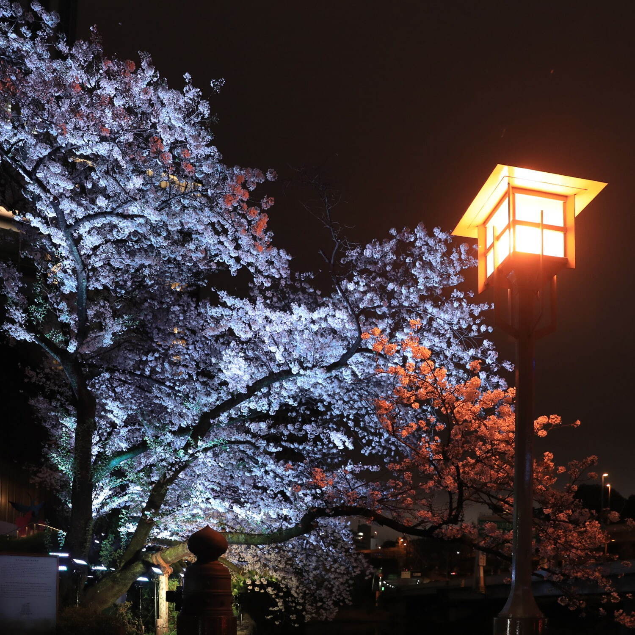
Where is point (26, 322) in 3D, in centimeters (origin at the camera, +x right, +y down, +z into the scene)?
(-518, 9, 1116)

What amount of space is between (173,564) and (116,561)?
12.4ft

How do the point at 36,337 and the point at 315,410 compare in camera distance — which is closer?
the point at 36,337

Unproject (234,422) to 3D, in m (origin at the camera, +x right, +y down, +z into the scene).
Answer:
(-1.63, 2.06, 12.34)

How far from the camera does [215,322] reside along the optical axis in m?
14.1

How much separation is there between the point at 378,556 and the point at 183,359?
64561 millimetres

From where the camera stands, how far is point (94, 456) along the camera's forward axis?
14.1 meters

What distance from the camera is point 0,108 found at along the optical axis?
11047 mm

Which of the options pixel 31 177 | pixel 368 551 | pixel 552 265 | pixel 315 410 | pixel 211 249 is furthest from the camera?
pixel 368 551

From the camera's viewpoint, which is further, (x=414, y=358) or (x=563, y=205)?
(x=414, y=358)

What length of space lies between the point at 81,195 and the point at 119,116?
225 cm

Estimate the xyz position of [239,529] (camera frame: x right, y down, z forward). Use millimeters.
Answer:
(-1771, 4813, 14234)

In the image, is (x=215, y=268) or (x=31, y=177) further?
(x=215, y=268)

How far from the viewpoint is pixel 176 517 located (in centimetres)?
1321

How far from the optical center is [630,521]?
424 inches

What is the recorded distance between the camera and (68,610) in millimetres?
9078

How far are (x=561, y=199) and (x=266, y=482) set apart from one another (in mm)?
10061

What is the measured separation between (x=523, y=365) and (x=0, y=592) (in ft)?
21.9

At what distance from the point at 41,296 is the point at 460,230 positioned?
896cm

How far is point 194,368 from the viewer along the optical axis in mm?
14477

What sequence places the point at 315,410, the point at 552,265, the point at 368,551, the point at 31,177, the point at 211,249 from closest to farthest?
the point at 552,265 → the point at 31,177 → the point at 211,249 → the point at 315,410 → the point at 368,551

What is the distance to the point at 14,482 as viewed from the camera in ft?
78.6

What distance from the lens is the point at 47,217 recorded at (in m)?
11.6
